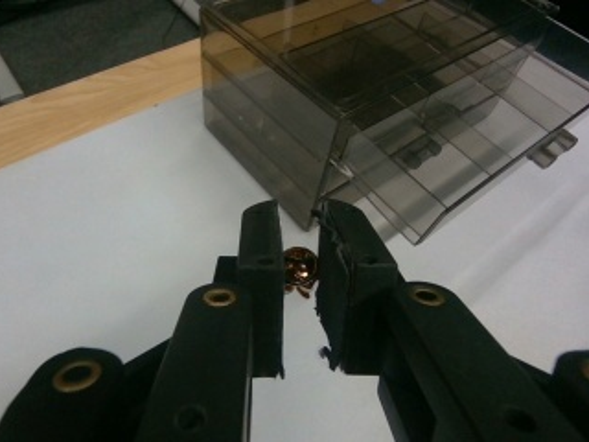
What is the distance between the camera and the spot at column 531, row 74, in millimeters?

337

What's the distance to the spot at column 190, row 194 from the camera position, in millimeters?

296

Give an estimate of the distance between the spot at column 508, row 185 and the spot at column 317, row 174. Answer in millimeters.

196

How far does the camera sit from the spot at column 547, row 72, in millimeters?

328

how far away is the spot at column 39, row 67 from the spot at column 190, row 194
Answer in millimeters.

1414

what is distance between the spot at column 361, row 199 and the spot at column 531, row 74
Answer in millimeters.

173

